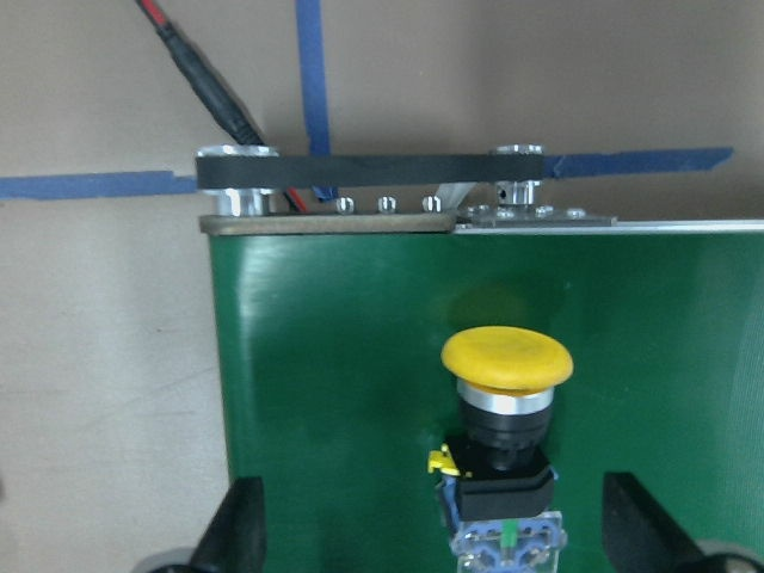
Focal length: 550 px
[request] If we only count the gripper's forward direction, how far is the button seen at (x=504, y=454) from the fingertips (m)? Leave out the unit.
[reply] 0.014
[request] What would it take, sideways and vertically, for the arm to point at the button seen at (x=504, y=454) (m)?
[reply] right by 0.025 and up by 0.004
